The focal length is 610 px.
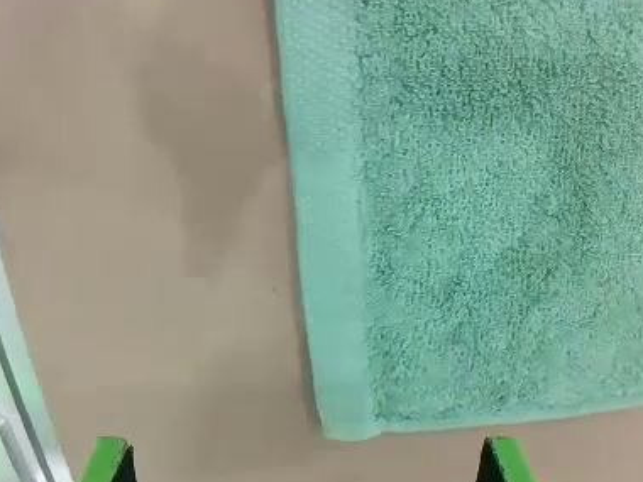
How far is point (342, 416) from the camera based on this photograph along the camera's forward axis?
0.19m

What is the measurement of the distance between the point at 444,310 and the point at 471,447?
5.6 centimetres

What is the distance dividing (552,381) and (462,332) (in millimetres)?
38

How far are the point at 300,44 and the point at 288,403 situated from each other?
0.11 m

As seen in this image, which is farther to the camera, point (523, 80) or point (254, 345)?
point (254, 345)

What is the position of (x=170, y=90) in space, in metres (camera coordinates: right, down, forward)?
(-0.039, -0.040, 0.154)

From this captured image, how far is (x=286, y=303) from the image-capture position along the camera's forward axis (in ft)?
0.58

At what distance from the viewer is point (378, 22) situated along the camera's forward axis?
0.15m

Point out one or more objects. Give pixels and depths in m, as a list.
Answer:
- towel [557,142]: 0.158 m

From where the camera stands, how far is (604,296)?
175 mm

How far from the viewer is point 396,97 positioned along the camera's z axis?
0.15 m

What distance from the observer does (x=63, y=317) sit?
179 millimetres

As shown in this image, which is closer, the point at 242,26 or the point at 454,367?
the point at 242,26

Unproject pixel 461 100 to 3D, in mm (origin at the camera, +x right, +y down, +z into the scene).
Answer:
(37, -37, 156)

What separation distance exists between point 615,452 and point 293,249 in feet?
0.46

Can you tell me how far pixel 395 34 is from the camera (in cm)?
14.9

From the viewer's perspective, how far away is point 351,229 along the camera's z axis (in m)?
0.17

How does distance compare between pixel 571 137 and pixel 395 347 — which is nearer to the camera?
pixel 571 137
